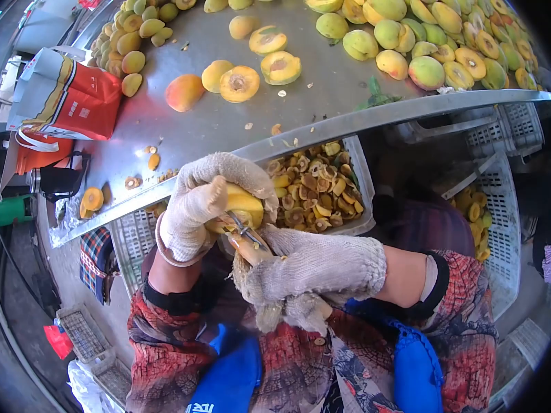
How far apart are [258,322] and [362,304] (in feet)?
0.518

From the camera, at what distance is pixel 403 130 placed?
437 mm

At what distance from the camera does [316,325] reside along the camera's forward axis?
14.1 centimetres

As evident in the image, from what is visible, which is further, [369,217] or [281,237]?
[369,217]

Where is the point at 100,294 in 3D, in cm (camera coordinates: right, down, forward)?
(-78.0, 40.8, 64.2)

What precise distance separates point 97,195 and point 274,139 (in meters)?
0.457

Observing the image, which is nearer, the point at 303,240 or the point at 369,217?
the point at 303,240

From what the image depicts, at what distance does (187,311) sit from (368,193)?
37.9 centimetres

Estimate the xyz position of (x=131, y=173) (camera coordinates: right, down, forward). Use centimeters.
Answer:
(-31.5, -7.3, 38.1)

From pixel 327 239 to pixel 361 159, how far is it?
0.933 ft

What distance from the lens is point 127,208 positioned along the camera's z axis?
0.321 meters

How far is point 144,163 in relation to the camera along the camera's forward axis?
1.209 feet

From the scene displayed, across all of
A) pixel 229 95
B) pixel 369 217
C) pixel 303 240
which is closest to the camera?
pixel 303 240

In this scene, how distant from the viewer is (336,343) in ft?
0.564

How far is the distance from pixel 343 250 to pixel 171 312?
205 millimetres

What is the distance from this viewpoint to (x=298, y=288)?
0.479 feet

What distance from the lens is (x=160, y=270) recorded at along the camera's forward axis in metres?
0.194

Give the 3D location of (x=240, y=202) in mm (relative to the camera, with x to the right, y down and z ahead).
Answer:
(-27, -3, 161)

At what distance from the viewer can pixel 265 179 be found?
16.1 centimetres

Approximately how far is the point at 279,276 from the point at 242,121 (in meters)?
0.262

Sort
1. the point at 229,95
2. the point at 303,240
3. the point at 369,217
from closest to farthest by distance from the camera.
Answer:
the point at 303,240 < the point at 229,95 < the point at 369,217

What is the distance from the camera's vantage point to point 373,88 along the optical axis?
0.889 feet
